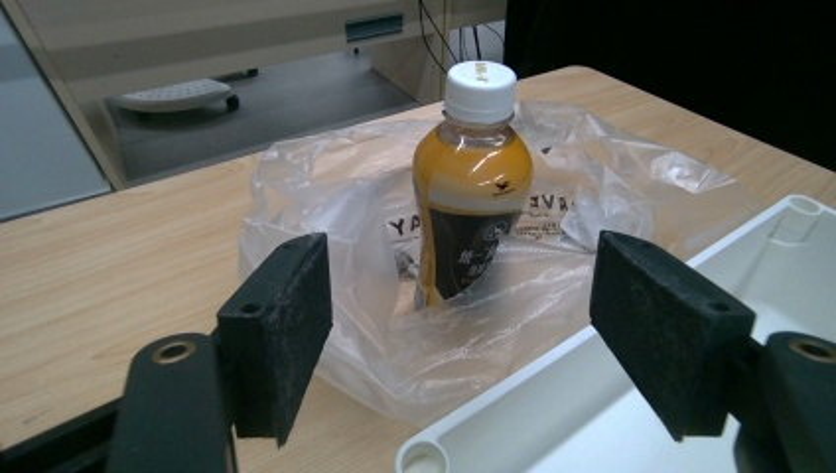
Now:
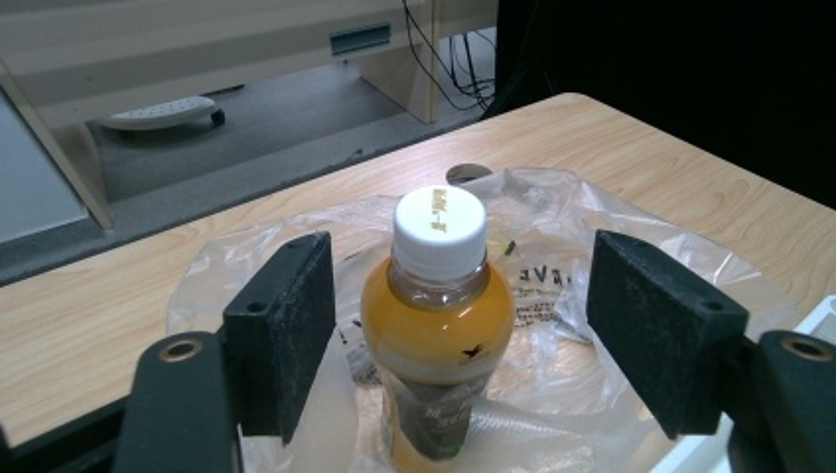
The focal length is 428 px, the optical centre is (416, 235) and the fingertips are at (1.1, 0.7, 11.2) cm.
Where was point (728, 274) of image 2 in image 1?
[707, 183]
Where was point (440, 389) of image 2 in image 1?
[475, 222]
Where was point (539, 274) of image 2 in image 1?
[547, 202]
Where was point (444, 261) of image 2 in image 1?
[485, 104]
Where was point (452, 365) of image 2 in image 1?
[486, 195]
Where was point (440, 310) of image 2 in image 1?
[479, 151]
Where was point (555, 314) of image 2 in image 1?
[560, 230]
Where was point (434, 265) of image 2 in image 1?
[477, 108]
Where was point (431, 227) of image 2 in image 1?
[476, 79]
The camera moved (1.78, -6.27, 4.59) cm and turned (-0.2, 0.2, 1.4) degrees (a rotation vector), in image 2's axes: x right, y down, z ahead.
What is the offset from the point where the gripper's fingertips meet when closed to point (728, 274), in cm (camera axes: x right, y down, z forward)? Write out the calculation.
In image 1: (707, 183)
Lens distortion: small
With the camera's turn undone = (707, 183) rotated by (0.2, -0.2, -1.4) degrees = (704, 175)
Shift in y = 175 − 274 = -99 px
Pixels from centre = 175 − 235 = -60 px
Depth = (focal length × move down − pixels from centre × move ahead) ÷ shift = (428 × (-6.27) − (-60) × 4.59) ÷ (-99) = (-2683.56 − (-275.4)) ÷ (-99) = -2408.16 ÷ (-99) = 24.3 cm
Right of the camera ≈ 17.9 cm
Down from the camera ≈ 2.2 cm
Offset = (right, down, depth) − fingertips = (17.9, 2.2, 24.3) − (1.1, 0.7, 11.2) = (16.8, 1.5, 13.1) cm
Between the fingers? no
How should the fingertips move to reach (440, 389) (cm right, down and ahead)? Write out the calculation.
In image 1: (475, 222)
Lens distortion: small
With the camera's turn undone = (475, 222) rotated by (0.2, -0.2, -1.4) degrees = (473, 219)
Shift in y = 219 − 389 = -170 px
Pixels from centre = 219 − 235 = -16 px
Depth = (focal length × move down − pixels from centre × move ahead) ÷ shift = (428 × (-6.27) − (-16) × 4.59) ÷ (-170) = (-2683.56 − (-73.44)) ÷ (-170) = -2610.12 ÷ (-170) = 15.4 cm
Right of the camera = (x − centre x) × depth ÷ focal length = (440 − 416) × 15.4 ÷ 428 = 0.9 cm
Down from the camera = (y − centre y) × depth ÷ focal length = (389 − 235) × 15.4 ÷ 428 = 5.5 cm
Offset = (right, down, depth) − fingertips = (0.9, 5.5, 15.4) − (1.1, 0.7, 11.2) = (-0.2, 4.8, 4.2) cm
Between the fingers? no
